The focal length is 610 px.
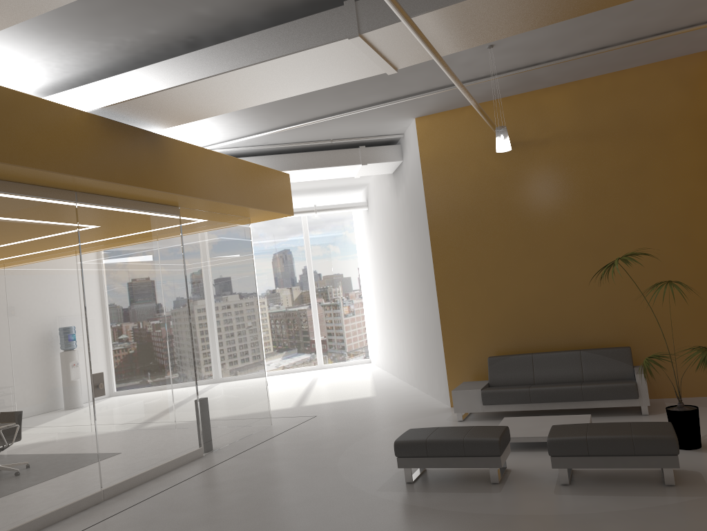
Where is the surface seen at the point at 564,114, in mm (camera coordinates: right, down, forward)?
(3006, -2150, 8727)

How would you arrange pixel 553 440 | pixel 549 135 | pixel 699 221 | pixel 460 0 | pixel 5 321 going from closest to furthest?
pixel 460 0 → pixel 553 440 → pixel 5 321 → pixel 699 221 → pixel 549 135

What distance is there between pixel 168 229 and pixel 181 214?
0.36 metres

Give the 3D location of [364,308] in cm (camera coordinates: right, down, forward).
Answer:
(30, 123, 1741)

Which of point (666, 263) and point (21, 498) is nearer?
point (21, 498)

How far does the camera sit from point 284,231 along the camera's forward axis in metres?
17.3

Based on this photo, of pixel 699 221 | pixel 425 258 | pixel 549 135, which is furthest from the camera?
pixel 425 258

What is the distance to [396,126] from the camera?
32.7ft

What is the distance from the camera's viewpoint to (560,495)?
500 cm

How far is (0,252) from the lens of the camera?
569cm

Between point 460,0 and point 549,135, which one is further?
point 549,135

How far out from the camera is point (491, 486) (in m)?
5.43

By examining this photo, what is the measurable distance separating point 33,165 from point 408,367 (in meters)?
8.27

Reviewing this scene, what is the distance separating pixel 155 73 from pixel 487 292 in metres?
5.50

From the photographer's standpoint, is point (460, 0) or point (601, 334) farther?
point (601, 334)

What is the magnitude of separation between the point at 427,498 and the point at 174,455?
11.8 feet

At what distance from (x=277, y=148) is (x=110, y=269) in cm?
431

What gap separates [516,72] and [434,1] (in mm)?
3288

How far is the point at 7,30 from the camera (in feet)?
17.8

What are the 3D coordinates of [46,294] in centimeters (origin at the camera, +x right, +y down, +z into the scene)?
(-305, 29, 609)

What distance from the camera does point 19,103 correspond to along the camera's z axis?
550 centimetres

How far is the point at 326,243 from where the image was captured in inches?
685

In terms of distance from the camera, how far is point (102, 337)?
668 centimetres
